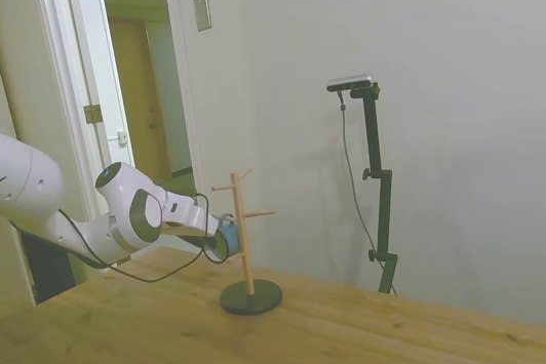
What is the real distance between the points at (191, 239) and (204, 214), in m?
0.16
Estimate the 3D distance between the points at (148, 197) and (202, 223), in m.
0.15
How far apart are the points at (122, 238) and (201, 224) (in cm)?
18.4
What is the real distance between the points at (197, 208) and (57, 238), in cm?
28.8
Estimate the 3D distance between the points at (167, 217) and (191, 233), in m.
0.09
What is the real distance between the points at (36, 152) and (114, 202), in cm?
20.8
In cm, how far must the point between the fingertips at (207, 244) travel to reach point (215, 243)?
3.0
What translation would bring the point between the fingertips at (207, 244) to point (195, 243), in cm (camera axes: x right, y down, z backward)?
-3.1, -0.3, 0.6
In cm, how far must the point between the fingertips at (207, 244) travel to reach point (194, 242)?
3.5
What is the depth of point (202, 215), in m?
0.86
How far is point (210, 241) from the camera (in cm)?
98.1
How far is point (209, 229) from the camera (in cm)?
87.6
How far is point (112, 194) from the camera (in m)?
0.76
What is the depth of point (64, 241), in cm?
71.5
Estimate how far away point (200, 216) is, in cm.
86.0
